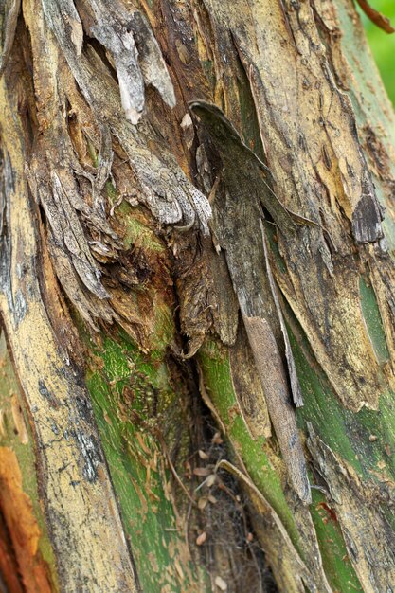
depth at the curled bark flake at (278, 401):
43.4 cm
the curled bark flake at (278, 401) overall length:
9.5 cm
